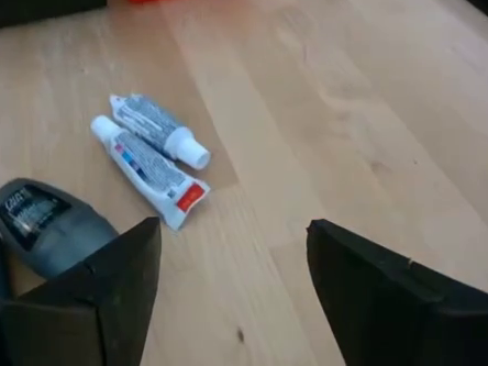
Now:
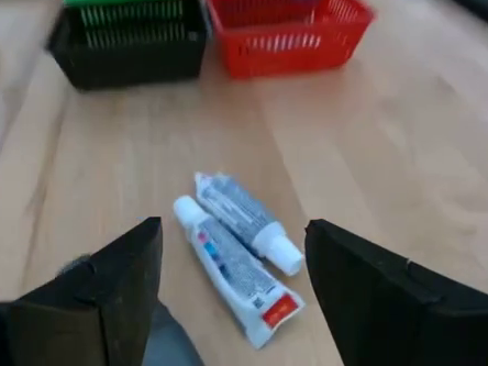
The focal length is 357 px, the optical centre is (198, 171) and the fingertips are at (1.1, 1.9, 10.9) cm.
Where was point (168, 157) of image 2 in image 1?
[84, 84]
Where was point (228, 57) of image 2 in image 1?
out of view
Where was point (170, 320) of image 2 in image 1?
[95, 214]
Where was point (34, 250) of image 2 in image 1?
out of view
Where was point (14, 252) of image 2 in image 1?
out of view
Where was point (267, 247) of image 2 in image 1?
[177, 149]
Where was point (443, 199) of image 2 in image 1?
[328, 93]
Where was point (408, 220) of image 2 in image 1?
[298, 113]
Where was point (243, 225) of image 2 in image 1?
[155, 134]
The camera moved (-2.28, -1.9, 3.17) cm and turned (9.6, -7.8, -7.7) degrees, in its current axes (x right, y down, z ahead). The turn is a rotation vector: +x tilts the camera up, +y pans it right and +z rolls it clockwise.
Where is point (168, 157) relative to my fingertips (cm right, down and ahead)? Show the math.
Same point in image 1: (84, 84)
Lens distortion: small
Without the rotation = (84, 84) rotated by (-9.6, 7.8, 7.7) degrees = (146, 137)
Shift in x = 146 - 168 = -22 px
Pixels from centre = 146 - 198 = -52 px
Depth = (focal length × move right - pixels from centre × move ahead) / shift = (357 × (-2.28) - (-52) × 3.17) / (-22) = (-813.96 - (-164.84)) / (-22) = -649.12 / (-22) = 29.5 cm
Right of the camera = (x - centre x) × depth / focal length = (168 - 198) × 29.5 / 357 = -2.5 cm
Down from the camera = (y - centre y) × depth / focal length = (157 - 171) × 29.5 / 357 = -1.2 cm
Offset = (right, down, depth) - fingertips = (-2.5, -1.2, 29.5) - (1.1, 1.9, 10.9) = (-3.6, -3.1, 18.6) cm
Is that point where the fingertips would close? no
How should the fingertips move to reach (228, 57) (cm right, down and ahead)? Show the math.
Same point in image 1: out of view, so can't triangulate
Depth ≈ 34.1 cm
Right of the camera = (x - centre x) × depth / focal length = (228 - 198) × 34.1 / 357 = 2.9 cm
Down from the camera = (y - centre y) × depth / focal length = (57 - 171) × 34.1 / 357 = -10.9 cm
Offset = (right, down, depth) - fingertips = (2.9, -10.9, 34.1) - (1.1, 1.9, 10.9) = (1.8, -12.8, 23.2) cm
Is that point where the fingertips would close? no
